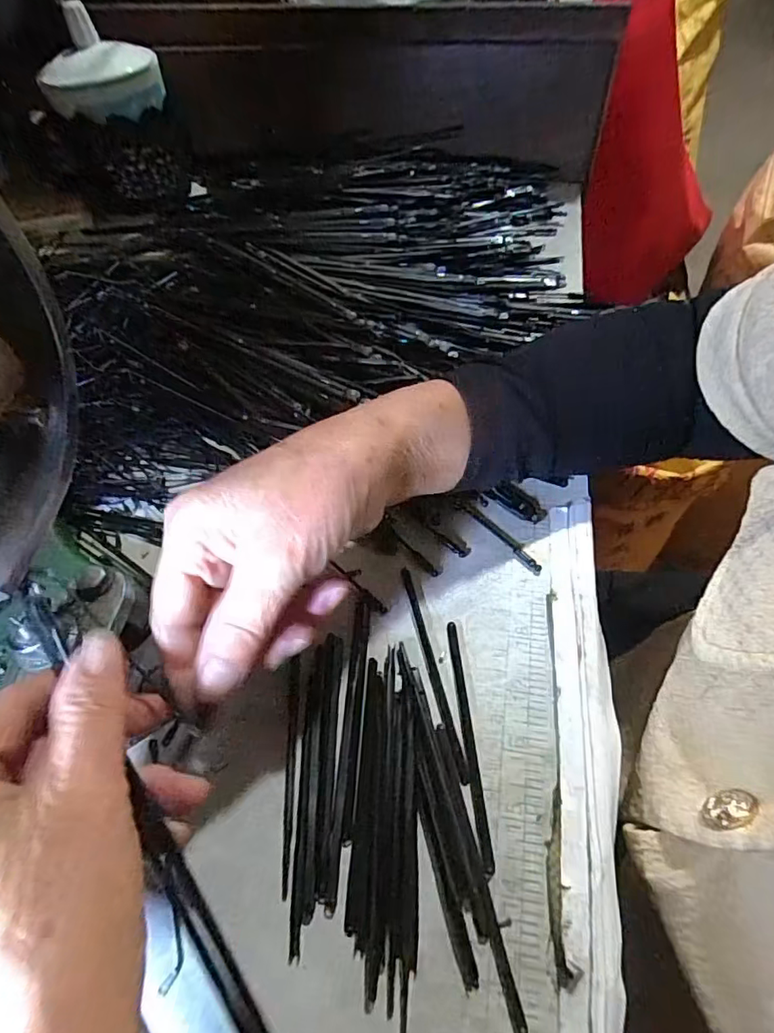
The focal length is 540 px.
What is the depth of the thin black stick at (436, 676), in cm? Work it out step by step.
Edge pixels: (403, 568), (465, 784)
Physical span: about 10.3 cm
Apparent span = sqrt((465 - 403)^2 + (784 - 568)^2) = 225 px
Depth = focal length * physical span / apparent span = 540 * 10.3 / 225 = 24.7 cm
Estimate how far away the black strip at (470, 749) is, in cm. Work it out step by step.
Edge pixels: (449, 622), (491, 878)
Physical span: about 11.0 cm
Apparent span = sqrt((491 - 449)^2 + (878 - 622)^2) = 259 px
Depth = focal length * physical span / apparent span = 540 * 11.0 / 259 = 22.9 cm
